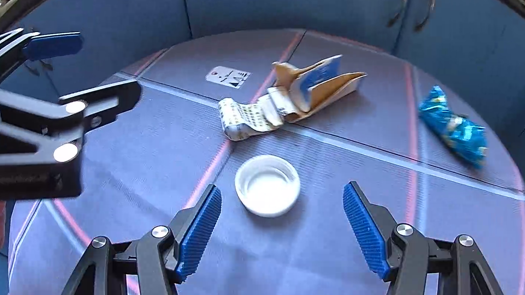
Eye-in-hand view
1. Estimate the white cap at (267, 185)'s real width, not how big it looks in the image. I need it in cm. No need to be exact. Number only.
4
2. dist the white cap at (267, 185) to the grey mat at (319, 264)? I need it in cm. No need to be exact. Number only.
6
